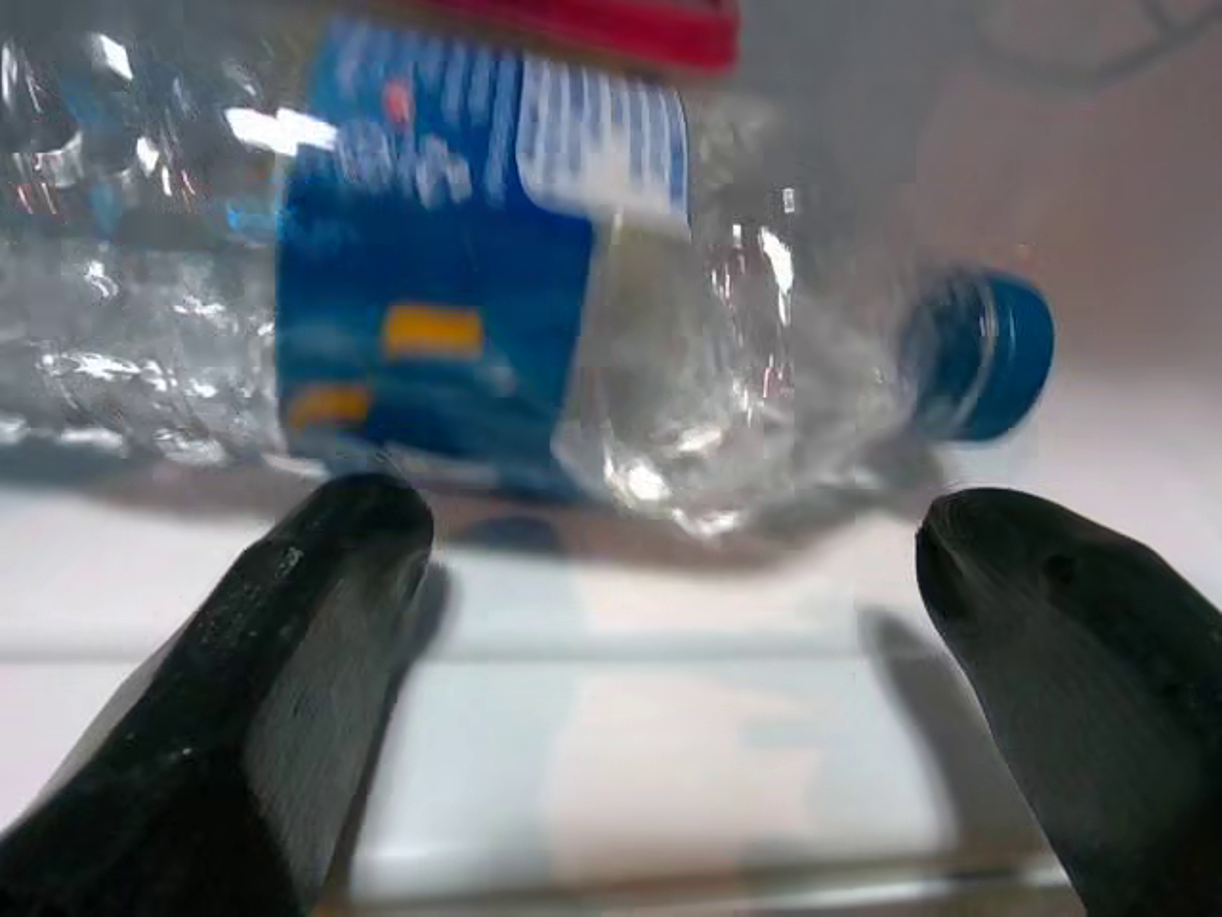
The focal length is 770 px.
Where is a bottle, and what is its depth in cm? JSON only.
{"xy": [340, 239], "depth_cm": 8.8}
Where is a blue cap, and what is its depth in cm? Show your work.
Location: (990, 323)
Edges: (984, 272), (984, 440)
Apparent size = 440 - 272 = 168 px
Real size ≈ 2.6 cm
Distance from the camera = focal length * real size / apparent size = 770 * 2.6 / 168 = 11.9 cm
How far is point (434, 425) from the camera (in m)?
0.10
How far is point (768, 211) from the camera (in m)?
0.11
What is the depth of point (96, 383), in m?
0.09
